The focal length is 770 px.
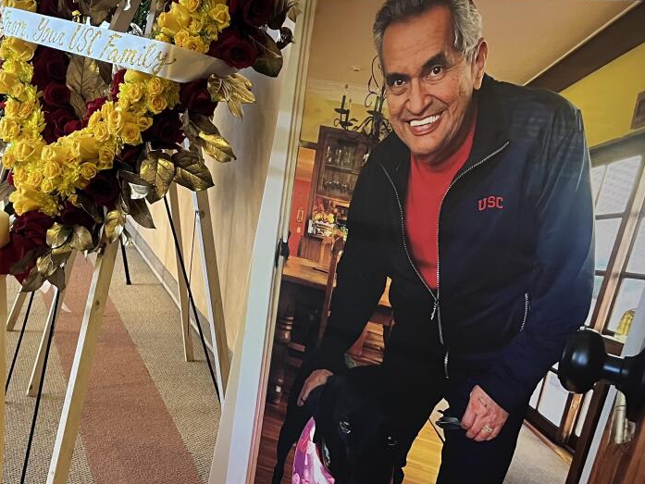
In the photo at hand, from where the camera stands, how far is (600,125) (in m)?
1.36

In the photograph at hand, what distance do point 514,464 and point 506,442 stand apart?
4 centimetres

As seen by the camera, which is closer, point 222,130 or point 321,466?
point 321,466

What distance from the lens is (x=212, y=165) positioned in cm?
336

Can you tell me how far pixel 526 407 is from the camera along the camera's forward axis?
4.78 ft

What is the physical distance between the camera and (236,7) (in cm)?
159

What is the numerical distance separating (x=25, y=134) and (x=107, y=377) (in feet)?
4.56

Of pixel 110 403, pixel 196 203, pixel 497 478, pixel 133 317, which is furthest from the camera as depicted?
pixel 133 317

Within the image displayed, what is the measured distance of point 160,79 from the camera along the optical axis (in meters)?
1.58

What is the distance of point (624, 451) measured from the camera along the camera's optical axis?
55.1 inches

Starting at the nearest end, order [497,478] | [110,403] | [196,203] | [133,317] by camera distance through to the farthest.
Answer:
[497,478], [196,203], [110,403], [133,317]

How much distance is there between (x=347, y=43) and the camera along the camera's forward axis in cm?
155

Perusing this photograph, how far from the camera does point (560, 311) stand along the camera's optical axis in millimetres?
1399

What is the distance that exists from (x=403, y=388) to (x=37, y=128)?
1.03m

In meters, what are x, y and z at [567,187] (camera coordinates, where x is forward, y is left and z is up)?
(1.38, -0.43, 0.10)

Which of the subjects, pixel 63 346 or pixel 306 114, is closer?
pixel 306 114

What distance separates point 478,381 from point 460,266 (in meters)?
0.22

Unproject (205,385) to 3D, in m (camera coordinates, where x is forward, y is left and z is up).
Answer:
(2.98, 0.46, -0.56)

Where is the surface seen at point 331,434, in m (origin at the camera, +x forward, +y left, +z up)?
(1.64, -0.02, -0.41)

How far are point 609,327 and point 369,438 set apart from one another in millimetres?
530

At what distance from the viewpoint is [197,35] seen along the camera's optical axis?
5.12 feet

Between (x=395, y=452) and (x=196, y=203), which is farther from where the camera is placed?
(x=196, y=203)

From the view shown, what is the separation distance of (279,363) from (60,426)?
0.49m
